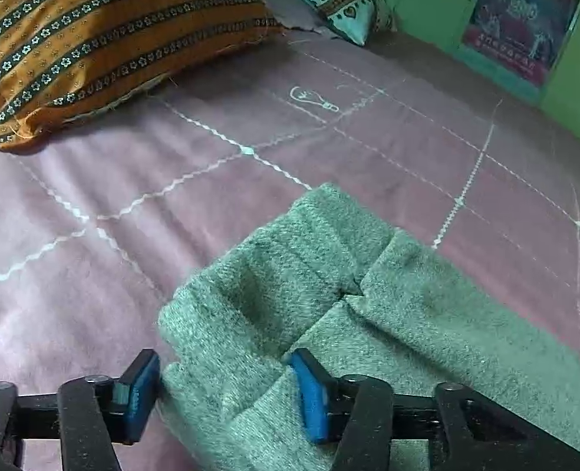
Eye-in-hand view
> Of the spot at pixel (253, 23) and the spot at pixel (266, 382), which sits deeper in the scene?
The spot at pixel (253, 23)
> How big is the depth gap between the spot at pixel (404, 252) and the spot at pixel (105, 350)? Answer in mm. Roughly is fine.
47 millimeters
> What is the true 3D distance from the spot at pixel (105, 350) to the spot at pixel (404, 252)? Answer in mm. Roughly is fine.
138 millimeters
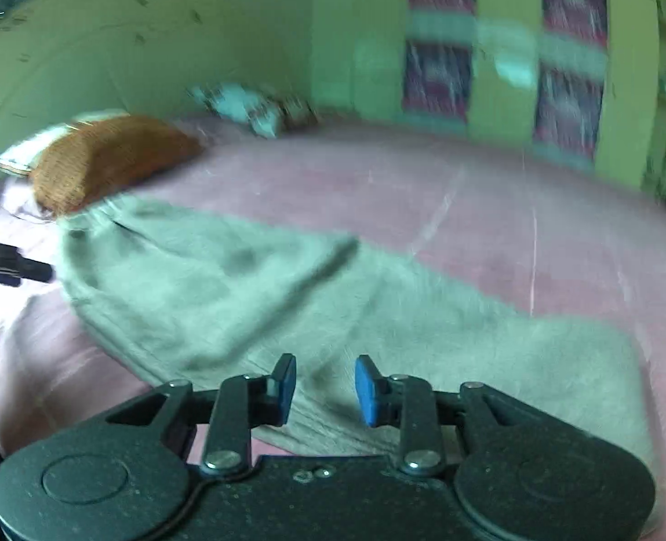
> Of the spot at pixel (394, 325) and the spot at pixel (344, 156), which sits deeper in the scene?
The spot at pixel (344, 156)
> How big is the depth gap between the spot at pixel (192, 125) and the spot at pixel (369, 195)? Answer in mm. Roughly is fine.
355 millimeters
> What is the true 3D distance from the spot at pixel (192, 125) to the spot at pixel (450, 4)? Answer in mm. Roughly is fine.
1519 millimeters
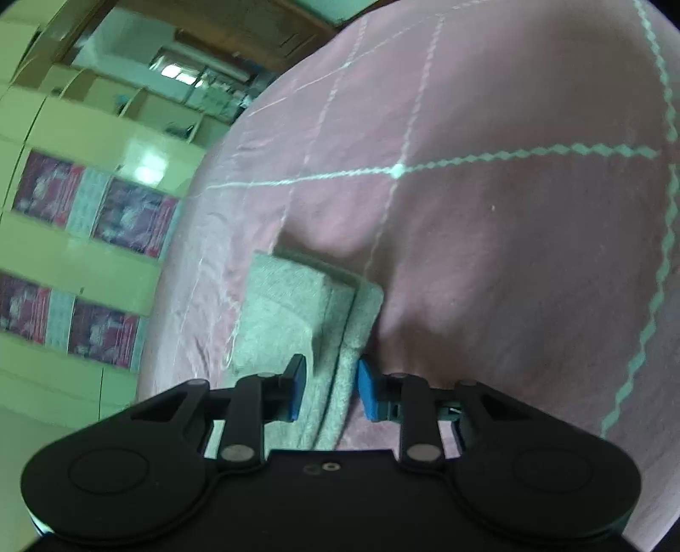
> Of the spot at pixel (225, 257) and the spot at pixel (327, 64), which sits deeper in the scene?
The spot at pixel (225, 257)
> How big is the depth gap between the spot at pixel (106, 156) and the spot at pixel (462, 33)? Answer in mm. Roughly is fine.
1230 millimeters
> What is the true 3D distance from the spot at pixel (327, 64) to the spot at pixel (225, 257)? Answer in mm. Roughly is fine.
308 millimeters
